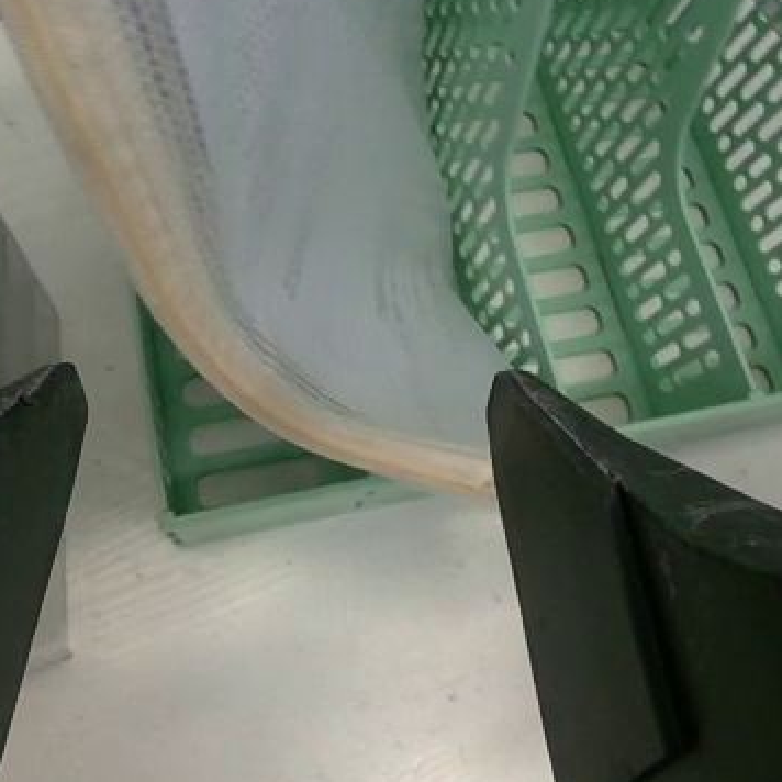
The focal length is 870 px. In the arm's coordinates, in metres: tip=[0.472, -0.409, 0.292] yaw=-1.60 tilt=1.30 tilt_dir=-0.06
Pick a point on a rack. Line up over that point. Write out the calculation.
Rack: at (682, 86)
Spot straight below the gripper: (232, 563)
Gap right in the picture ≈ 0.176 m
Gap up in the picture ≈ 0.181 m
Picture right, in the arm's axes = (cos(yaw), sin(yaw)) = (cos(-1.60), sin(-1.60)) = (-0.029, -1.000)
Picture up, in the arm's axes = (-sin(yaw), cos(yaw)) = (1.000, -0.029)
Move = gap right × picture right + gap up × picture up = 0.176 × (-0.029, -1.000) + 0.181 × (1.000, -0.029) = (0.176, -0.181) m
Goal = tip + move = (0.472, -0.409) + (0.176, -0.181) = (0.648, -0.590) m
Distance to move = √(0.176² + (-0.181)²) = 0.252 m
Lined up before moving (within 0.02 m)? 0.252 ≥ 0.02, so no
